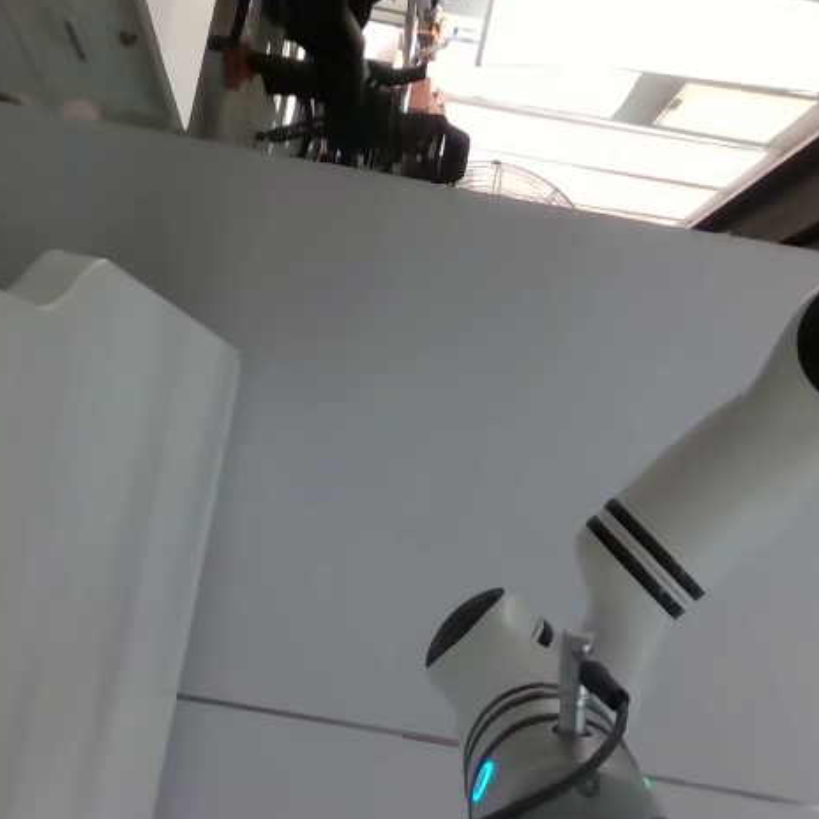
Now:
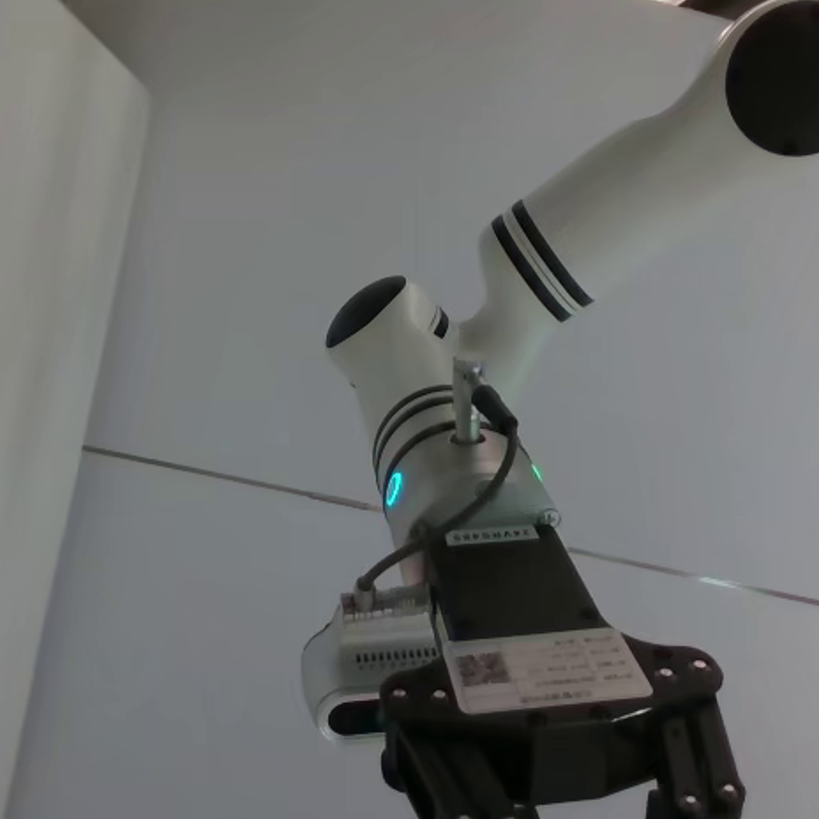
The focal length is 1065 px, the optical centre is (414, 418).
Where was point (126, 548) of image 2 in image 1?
[219, 798]
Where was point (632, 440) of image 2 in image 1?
[730, 660]
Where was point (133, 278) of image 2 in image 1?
[223, 524]
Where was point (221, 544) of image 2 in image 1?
[314, 790]
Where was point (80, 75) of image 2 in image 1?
[179, 358]
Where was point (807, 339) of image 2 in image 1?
out of view
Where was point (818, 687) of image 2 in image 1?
out of view
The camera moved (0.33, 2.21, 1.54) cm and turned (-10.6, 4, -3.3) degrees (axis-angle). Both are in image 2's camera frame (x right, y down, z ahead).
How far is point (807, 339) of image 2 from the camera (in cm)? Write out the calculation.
Same point in image 1: out of view, so can't triangulate
Depth by eye: about 79.0 cm
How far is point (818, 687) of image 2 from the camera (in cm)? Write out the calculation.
Same point in image 1: out of view, so can't triangulate
Depth by eye: about 83.5 cm
